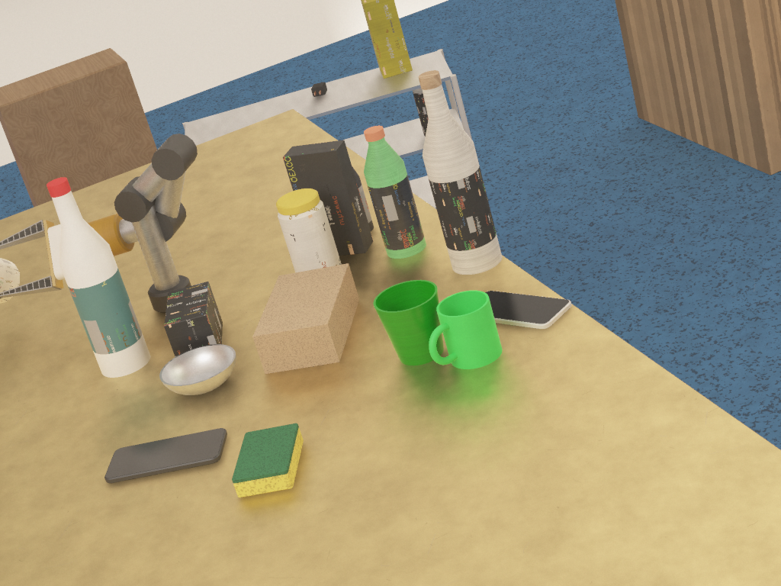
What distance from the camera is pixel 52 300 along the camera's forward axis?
8.479 feet

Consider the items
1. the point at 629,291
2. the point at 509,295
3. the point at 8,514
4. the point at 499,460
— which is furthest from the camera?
the point at 629,291

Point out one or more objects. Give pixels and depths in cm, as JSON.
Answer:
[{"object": "bottle", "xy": [457, 185], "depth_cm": 219.5}, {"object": "cup", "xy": [410, 319], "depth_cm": 201.0}]

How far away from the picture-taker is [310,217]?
7.559 feet

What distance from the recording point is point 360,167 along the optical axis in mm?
2768

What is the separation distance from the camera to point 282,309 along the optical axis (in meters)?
2.169

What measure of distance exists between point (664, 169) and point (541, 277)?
0.691 meters

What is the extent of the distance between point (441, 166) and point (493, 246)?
0.153 metres

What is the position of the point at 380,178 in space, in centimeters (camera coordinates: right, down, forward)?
(-1.5, -17.3, 231.3)

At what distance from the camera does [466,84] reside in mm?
5897

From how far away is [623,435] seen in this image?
1777 mm

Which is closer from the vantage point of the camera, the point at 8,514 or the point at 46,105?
the point at 8,514

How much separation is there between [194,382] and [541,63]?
12.938 ft

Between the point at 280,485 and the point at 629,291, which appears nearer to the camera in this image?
the point at 280,485

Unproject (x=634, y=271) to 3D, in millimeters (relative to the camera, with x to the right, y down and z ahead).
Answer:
(660, -59, 4159)

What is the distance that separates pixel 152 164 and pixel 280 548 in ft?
2.499

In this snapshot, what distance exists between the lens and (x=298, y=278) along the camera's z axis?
2251 mm

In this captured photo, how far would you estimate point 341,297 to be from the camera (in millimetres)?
2182
